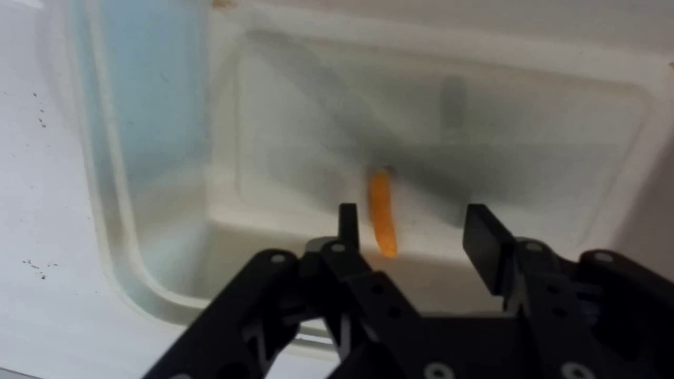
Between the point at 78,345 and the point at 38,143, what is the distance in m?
0.17

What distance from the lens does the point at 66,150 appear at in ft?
0.62

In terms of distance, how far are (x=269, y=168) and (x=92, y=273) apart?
5.70 inches

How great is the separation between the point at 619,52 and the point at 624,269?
8.0cm

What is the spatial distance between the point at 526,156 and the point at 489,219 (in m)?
0.04

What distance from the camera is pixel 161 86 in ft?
0.47

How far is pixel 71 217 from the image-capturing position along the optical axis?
21.4 centimetres

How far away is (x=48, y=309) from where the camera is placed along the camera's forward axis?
0.26m

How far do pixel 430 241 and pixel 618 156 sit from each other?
0.286 ft

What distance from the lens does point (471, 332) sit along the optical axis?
3.55 inches

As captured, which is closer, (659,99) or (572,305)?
(572,305)

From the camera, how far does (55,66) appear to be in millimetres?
167

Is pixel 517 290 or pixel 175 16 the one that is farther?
pixel 175 16

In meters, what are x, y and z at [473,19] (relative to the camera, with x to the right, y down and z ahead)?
(0.048, -0.062, 0.139)

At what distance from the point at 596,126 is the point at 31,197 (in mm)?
276

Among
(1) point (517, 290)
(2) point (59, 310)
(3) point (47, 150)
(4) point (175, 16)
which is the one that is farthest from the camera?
(2) point (59, 310)

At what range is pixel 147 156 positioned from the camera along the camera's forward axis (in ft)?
0.48

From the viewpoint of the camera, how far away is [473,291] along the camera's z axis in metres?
0.20

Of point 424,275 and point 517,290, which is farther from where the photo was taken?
point 424,275

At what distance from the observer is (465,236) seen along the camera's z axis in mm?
170

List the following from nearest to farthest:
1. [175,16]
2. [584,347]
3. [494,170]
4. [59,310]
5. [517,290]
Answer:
1. [584,347]
2. [517,290]
3. [175,16]
4. [494,170]
5. [59,310]

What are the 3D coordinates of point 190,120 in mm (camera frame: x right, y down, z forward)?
(-63, -30, 163)

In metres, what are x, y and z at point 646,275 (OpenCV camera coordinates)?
(0.087, 0.024, 0.110)
